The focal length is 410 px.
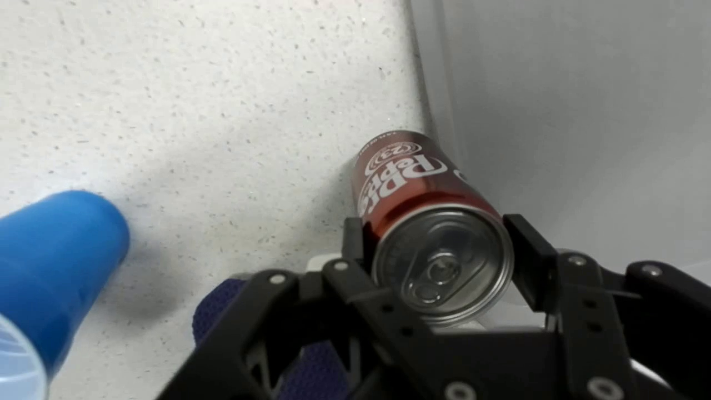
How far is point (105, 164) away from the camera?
0.256 meters

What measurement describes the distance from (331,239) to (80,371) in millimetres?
227

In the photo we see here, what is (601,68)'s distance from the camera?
25.4 cm

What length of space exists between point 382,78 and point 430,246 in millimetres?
135

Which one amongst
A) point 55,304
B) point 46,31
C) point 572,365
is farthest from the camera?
point 46,31

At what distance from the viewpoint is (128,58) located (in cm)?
23.4

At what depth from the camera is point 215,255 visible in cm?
28.7

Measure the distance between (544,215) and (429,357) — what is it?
0.247 m

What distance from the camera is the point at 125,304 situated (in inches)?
11.70

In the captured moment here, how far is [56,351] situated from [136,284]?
11.6cm

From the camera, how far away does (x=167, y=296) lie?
0.297 m

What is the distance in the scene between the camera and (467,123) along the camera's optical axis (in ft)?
0.857

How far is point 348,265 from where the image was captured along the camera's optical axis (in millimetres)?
122

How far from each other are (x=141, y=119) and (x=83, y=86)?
0.114 feet

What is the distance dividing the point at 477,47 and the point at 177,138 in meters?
0.193

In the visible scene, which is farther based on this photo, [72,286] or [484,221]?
[72,286]

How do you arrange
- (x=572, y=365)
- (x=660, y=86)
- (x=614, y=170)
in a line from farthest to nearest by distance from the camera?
(x=614, y=170) → (x=660, y=86) → (x=572, y=365)

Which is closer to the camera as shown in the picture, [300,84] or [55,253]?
[55,253]

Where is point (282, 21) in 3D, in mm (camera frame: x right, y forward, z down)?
(-44, 232, -100)

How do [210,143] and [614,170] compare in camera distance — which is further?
[614,170]

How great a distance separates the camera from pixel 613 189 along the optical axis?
288mm

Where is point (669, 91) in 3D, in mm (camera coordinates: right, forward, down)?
(201, 263, -67)

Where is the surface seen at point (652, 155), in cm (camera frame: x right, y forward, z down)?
(20.2, 28.0, -2.8)
